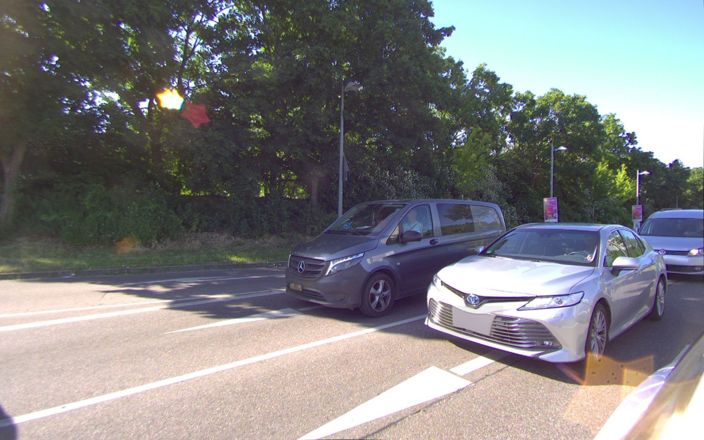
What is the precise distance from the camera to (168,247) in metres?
12.3

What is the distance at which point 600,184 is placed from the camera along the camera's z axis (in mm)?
36077

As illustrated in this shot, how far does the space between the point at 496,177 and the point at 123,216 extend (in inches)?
968

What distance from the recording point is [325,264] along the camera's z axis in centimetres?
554

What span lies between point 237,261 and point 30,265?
498 cm

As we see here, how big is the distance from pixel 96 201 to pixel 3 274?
4.03 meters

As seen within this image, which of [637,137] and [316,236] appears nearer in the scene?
[316,236]

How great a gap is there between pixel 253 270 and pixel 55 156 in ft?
34.0

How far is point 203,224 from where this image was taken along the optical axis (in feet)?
44.9

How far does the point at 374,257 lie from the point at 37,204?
12.2 m

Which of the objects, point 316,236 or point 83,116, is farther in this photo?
point 83,116

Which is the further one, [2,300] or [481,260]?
[2,300]

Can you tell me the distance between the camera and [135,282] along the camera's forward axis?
8022 mm

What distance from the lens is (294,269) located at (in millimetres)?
6101

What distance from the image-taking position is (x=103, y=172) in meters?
14.0

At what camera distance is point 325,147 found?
15471 millimetres

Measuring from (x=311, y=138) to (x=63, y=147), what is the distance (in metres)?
9.59

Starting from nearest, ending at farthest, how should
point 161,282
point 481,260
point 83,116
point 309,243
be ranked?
point 481,260 → point 309,243 → point 161,282 → point 83,116

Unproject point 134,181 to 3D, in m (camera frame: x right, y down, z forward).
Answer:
(-8.31, -1.30, 14.23)

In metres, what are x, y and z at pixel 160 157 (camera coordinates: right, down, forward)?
(-8.93, -2.66, 17.36)

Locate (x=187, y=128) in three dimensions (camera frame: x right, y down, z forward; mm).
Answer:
(-5054, -2681, 11545)

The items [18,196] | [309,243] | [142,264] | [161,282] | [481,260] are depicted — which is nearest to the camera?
[481,260]

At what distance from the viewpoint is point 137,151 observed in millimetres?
14707
